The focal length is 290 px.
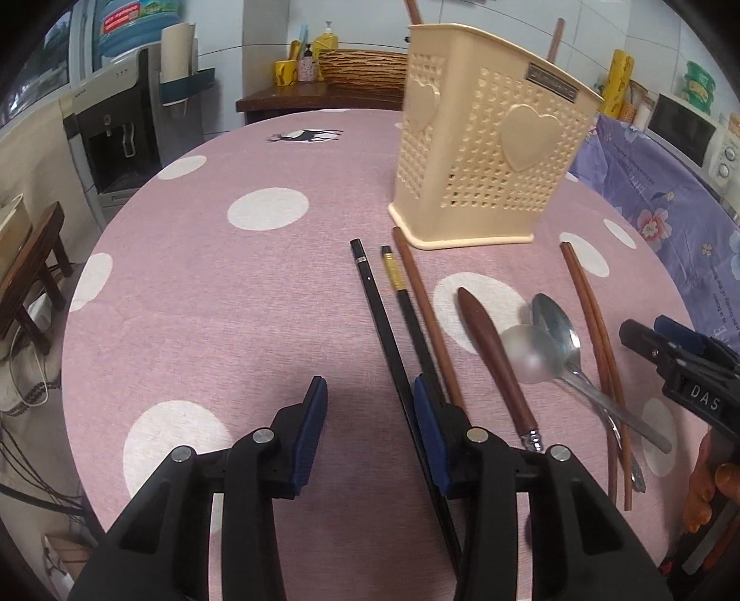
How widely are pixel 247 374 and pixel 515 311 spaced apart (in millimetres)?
168

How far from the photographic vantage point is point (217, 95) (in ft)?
1.961

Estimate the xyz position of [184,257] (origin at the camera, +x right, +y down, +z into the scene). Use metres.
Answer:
(-0.138, -0.039, 0.176)

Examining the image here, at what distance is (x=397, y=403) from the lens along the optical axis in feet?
0.426

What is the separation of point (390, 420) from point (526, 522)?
90mm

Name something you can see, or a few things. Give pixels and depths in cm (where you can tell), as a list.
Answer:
- pink dotted tablecloth (241, 305): 15.5 cm
- microwave (689, 130)
- cream perforated utensil holder (481, 153): 14.5 cm
- single brown chopstick (423, 305): 16.5 cm
- wooden-handled utensil (490, 352): 14.3 cm
- water dispenser (111, 130)

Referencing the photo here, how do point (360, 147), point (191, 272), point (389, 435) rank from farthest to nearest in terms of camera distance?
point (360, 147) > point (191, 272) > point (389, 435)

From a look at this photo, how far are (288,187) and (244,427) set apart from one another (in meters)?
0.215

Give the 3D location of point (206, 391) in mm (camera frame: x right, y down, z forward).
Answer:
(-82, 41, 121)

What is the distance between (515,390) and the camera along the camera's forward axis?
13.1 cm

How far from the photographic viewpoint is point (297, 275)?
0.174 meters

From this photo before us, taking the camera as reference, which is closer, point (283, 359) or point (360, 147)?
point (283, 359)

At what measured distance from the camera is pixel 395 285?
0.561 ft

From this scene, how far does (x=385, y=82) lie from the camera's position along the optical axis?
590mm

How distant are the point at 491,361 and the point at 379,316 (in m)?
0.067

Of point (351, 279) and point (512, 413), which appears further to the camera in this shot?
point (351, 279)

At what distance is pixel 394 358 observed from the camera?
0.142m

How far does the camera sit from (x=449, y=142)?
13.7 cm
